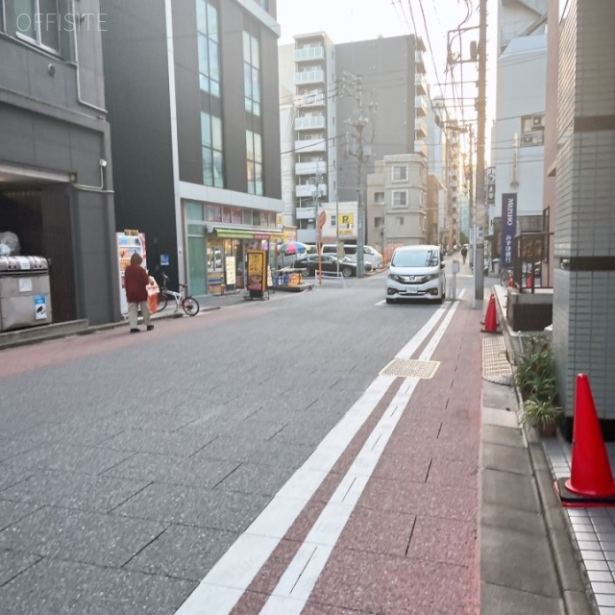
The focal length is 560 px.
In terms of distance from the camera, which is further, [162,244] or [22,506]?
[162,244]

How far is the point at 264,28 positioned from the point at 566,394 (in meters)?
28.3

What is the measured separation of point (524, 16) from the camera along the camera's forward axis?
32969 millimetres

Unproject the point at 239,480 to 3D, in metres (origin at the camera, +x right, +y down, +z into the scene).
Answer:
(-0.50, 1.28, 4.17)

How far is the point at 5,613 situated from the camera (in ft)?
8.64

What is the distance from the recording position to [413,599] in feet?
8.93

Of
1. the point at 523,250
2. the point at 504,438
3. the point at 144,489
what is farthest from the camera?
the point at 523,250

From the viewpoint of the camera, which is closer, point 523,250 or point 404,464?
point 404,464

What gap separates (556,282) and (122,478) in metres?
4.12

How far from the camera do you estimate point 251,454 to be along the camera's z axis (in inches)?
187

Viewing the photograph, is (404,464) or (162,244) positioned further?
(162,244)

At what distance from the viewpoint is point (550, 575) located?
2877 millimetres

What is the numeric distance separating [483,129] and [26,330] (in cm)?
1537

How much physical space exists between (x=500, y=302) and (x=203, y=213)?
13886 mm

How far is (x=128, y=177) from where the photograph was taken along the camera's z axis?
69.4 feet

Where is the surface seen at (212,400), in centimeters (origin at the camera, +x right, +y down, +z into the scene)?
(-110, 107, 653)

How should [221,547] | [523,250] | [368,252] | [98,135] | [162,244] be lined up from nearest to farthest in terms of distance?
1. [221,547]
2. [523,250]
3. [98,135]
4. [162,244]
5. [368,252]

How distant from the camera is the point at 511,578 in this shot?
9.32 ft

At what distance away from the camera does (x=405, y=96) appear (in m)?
65.9

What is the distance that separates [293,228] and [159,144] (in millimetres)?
18631

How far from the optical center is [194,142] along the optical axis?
73.2 ft

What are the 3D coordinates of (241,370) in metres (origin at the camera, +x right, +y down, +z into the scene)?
(-0.96, 0.92, 8.23)

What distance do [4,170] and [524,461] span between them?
1098cm
